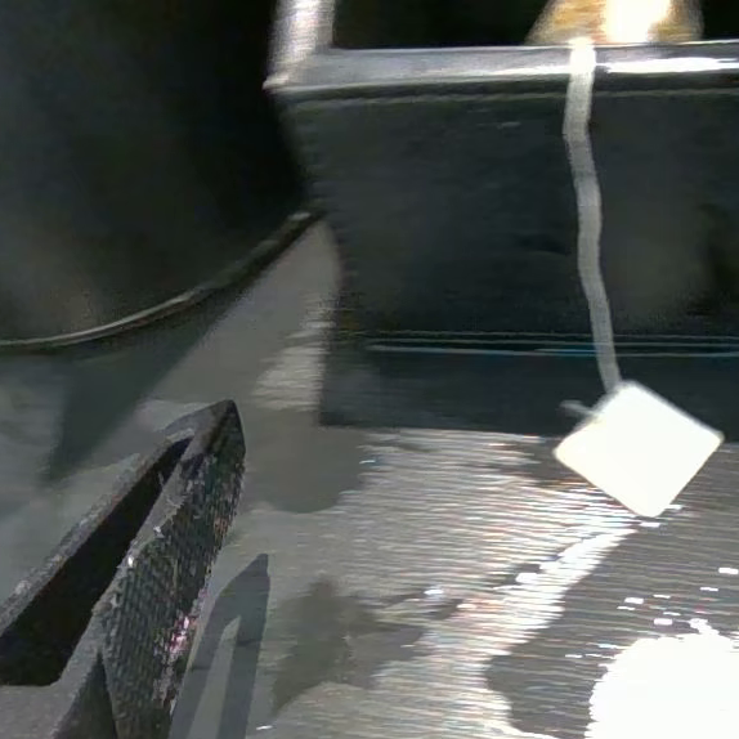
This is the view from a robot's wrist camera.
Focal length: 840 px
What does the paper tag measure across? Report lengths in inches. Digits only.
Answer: 0.8
